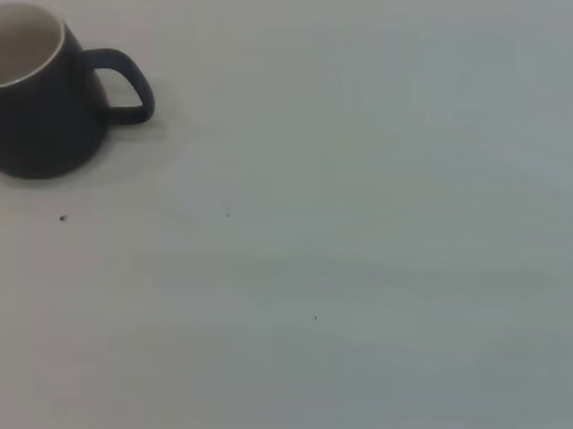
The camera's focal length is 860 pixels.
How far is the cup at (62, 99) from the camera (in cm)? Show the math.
True size ≈ 10.4 cm
Edge pixels: (62, 20), (62, 174)
Apparent size = 174 − 20 = 154 px
Distance = focal length × true size / apparent size = 860 × 10.4 / 154 = 58.1 cm
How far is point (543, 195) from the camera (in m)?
0.586
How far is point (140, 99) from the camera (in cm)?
60.0
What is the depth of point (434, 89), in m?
0.639
